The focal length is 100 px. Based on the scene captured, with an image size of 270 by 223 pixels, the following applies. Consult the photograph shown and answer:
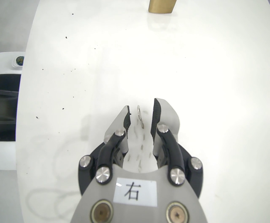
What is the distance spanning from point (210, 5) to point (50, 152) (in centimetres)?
39.3

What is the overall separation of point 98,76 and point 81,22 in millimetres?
109

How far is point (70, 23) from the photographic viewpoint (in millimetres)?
165

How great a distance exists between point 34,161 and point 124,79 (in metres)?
0.18

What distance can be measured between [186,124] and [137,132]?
0.246 ft

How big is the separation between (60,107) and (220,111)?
250 millimetres

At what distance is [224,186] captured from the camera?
0.14 m

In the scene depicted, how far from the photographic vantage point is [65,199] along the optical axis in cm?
12.5

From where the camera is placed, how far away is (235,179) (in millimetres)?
145

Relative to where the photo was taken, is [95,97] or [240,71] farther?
[240,71]

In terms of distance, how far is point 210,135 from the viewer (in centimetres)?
15.2

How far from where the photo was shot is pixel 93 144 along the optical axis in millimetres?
138

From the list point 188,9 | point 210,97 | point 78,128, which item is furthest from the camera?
point 188,9

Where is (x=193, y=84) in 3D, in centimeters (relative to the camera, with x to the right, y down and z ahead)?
(9.4, -3.3, 16.2)

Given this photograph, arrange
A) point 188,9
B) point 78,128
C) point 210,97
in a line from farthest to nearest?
point 188,9 → point 210,97 → point 78,128

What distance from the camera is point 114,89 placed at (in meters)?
0.15

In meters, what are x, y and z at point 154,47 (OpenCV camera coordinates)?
(0.032, -0.095, 0.167)

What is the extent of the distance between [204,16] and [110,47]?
0.628ft

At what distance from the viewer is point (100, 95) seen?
149 mm

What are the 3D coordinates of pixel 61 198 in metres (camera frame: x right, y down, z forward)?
(-0.105, 0.131, 0.124)

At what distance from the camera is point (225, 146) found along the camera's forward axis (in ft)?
0.50

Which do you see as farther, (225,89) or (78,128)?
(225,89)

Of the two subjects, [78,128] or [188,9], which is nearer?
[78,128]
